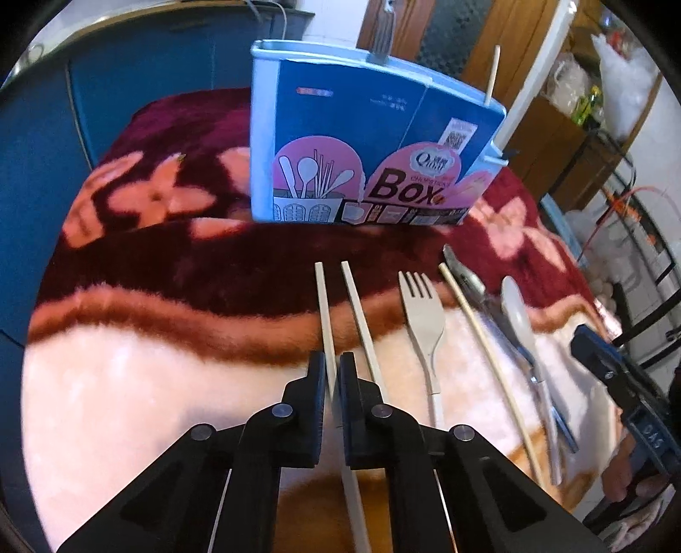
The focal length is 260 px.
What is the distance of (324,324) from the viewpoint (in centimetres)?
13.3

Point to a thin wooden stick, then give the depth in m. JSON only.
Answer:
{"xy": [477, 328], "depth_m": 0.152}

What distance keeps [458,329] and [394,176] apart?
101 millimetres

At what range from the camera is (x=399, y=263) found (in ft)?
0.554

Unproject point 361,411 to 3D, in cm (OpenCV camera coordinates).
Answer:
(0.9, 4.0, 8.1)

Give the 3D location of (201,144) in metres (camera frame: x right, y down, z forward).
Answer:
(-0.132, -0.145, 0.206)

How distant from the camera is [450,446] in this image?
6.2 cm

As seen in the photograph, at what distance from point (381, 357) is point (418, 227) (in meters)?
0.112

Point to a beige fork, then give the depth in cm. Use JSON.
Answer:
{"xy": [422, 315], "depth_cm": 14.5}

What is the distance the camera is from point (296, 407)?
0.082 metres

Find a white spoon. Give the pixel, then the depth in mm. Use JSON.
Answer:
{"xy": [517, 315], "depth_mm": 153}

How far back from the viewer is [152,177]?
0.570 ft

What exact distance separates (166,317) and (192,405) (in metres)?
0.049

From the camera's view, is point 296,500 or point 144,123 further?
point 144,123

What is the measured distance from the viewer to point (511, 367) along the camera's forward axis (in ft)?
0.476

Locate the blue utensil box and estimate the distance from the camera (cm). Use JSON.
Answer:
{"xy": [362, 141], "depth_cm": 11.7}

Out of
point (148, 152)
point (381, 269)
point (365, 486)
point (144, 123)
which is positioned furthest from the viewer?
point (144, 123)

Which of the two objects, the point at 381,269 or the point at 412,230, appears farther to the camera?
the point at 412,230

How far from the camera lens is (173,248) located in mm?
142

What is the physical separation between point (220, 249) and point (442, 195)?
152 millimetres

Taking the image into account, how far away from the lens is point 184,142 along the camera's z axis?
20.4cm

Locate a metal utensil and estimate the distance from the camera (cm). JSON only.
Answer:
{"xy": [466, 277], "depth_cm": 17.2}
